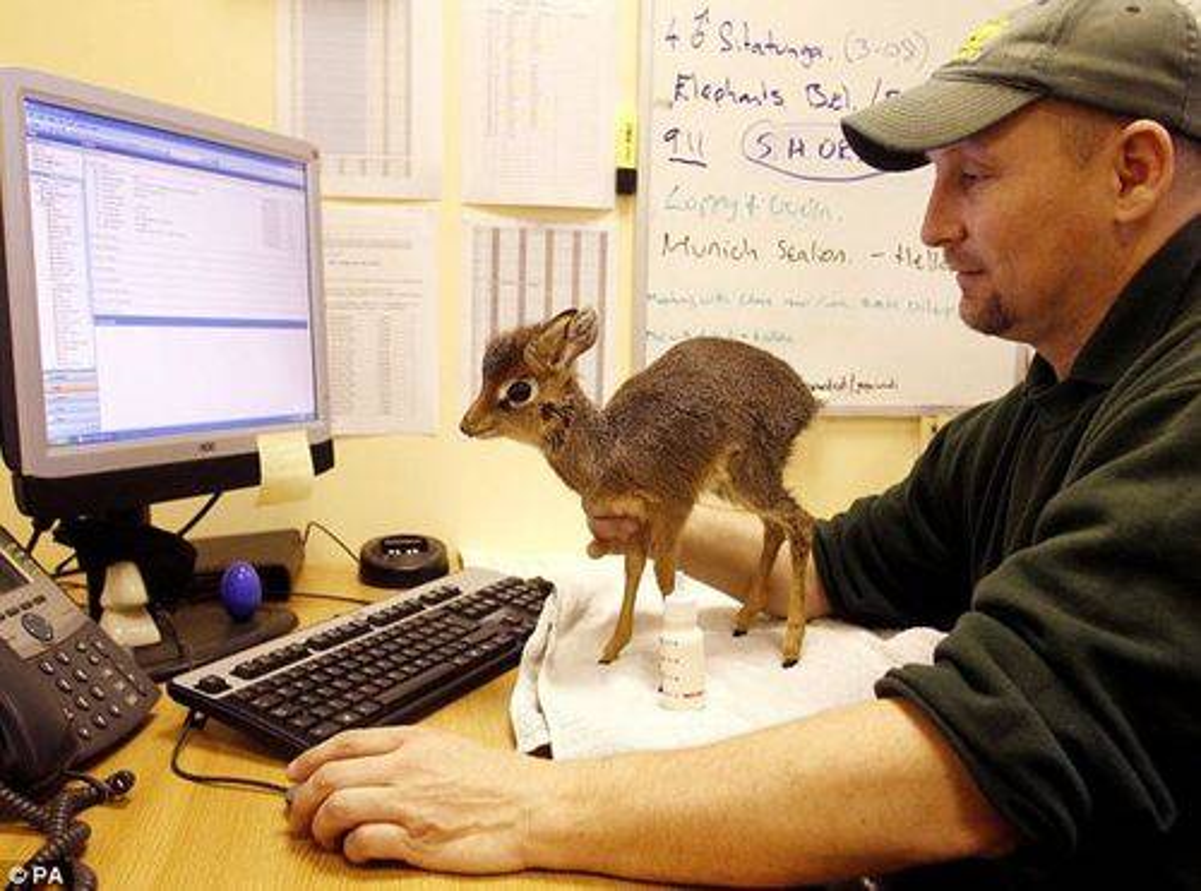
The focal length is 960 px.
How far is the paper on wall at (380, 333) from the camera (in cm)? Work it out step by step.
Endpoints: (379, 204), (381, 435)
Actual span ~ 34.0 cm
Apparent span = sqrt((381 - 379)**2 + (435 - 204)**2) = 231 px
Distance from the camera = focal length * actual span / apparent span = 960 * 34.0 / 231 = 141.3 cm
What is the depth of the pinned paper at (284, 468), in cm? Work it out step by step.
Endpoints: (287, 431), (287, 503)
Actual span ~ 8.6 cm
Apparent span = 503 - 431 = 72 px
Distance from the camera = focal length * actual span / apparent span = 960 * 8.6 / 72 = 114.7 cm
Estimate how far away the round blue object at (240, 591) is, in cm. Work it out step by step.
Endpoints: (241, 561), (241, 622)
Actual span ~ 7.0 cm
Apparent span = 622 - 561 = 61 px
Distance from the camera = focal length * actual span / apparent span = 960 * 7.0 / 61 = 110.2 cm
